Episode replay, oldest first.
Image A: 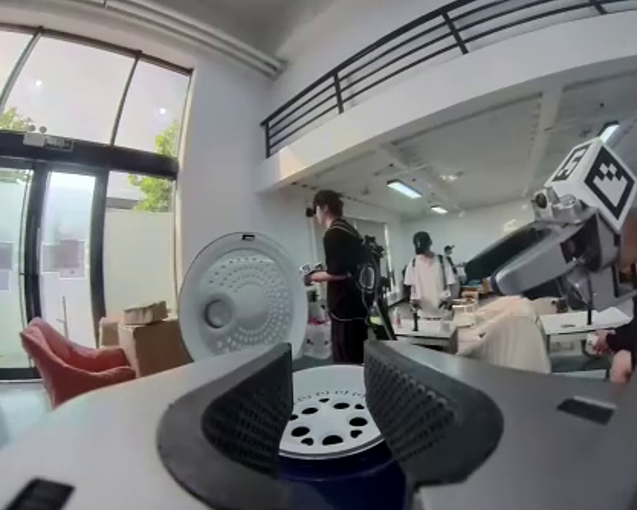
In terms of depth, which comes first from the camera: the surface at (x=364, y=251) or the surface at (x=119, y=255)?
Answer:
the surface at (x=364, y=251)
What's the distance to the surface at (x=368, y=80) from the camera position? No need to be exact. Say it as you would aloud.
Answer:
two hundred twenty-nine centimetres
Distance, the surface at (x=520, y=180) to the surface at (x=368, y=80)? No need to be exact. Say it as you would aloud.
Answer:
four hundred twenty-two centimetres
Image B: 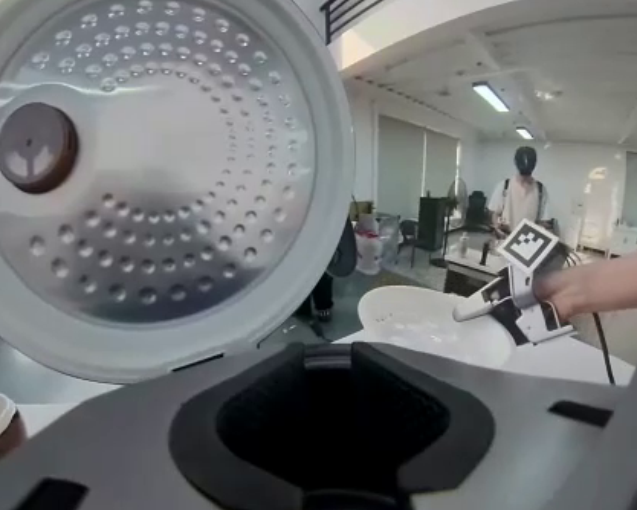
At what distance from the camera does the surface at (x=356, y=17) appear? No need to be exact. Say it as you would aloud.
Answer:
one hundred ninety-four centimetres
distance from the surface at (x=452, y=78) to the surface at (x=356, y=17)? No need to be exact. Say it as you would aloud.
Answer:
one hundred fifty-nine centimetres
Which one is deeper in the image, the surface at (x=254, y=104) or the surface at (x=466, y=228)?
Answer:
the surface at (x=466, y=228)
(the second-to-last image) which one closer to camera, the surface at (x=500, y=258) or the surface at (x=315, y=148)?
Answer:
the surface at (x=500, y=258)
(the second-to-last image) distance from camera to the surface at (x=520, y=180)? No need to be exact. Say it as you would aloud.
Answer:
three hundred ninety-two centimetres
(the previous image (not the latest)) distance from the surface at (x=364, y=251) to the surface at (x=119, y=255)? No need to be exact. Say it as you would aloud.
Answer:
two hundred seventy-nine centimetres
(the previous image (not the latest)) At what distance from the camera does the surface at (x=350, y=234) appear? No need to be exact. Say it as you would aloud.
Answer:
one hundred fifty-six centimetres
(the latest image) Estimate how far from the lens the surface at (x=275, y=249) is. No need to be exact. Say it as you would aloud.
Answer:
sixteen centimetres
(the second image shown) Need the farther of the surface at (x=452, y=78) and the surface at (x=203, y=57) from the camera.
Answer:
the surface at (x=452, y=78)
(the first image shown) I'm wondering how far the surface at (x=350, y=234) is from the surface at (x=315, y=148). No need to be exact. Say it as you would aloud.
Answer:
one hundred fifty-six centimetres
